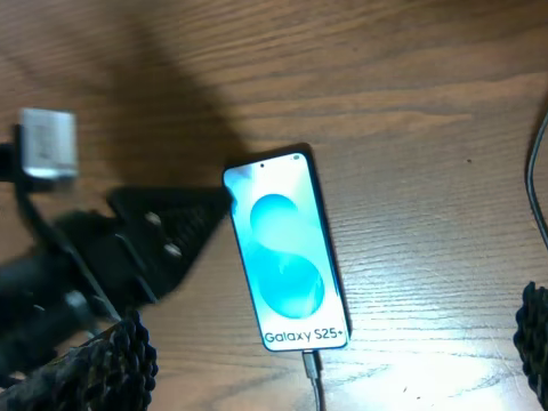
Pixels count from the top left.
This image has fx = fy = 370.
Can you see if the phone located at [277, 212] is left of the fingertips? yes
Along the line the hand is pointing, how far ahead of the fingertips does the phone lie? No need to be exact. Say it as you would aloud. eighteen centimetres
